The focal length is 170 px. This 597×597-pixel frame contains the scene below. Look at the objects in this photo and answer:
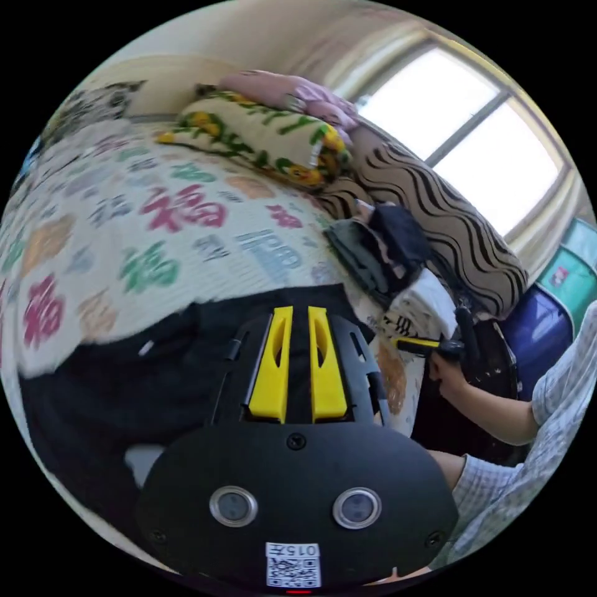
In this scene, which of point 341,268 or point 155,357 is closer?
point 155,357

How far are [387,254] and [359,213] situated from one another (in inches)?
7.44

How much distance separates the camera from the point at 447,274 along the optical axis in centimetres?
66.8

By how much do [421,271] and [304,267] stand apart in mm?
389

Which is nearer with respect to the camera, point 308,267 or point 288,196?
point 308,267

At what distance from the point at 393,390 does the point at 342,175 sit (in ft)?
3.41

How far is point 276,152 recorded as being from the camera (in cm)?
57.0

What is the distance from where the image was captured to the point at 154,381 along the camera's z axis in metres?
0.17

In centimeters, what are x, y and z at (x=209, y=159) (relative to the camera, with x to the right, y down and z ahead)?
(-38.4, -61.3, 51.9)

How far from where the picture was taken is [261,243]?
0.42 meters

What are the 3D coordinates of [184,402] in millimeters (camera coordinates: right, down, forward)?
(-156, 131, 183)

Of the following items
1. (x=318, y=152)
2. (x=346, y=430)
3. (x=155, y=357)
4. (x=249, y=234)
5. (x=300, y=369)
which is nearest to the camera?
(x=346, y=430)

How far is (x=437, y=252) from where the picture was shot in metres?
0.66

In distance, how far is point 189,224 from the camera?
32.8 centimetres

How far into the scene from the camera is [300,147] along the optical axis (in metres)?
0.54

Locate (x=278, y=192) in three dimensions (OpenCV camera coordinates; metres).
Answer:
(-0.093, -0.476, 0.646)

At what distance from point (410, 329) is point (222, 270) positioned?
531 mm

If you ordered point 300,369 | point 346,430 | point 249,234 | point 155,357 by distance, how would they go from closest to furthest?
point 346,430, point 155,357, point 300,369, point 249,234

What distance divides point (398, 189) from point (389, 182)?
0.06 m

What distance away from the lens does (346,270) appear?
593 millimetres

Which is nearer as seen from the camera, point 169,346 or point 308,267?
point 169,346

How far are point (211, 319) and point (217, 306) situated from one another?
2.8 centimetres

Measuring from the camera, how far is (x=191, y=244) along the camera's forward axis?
0.31 meters
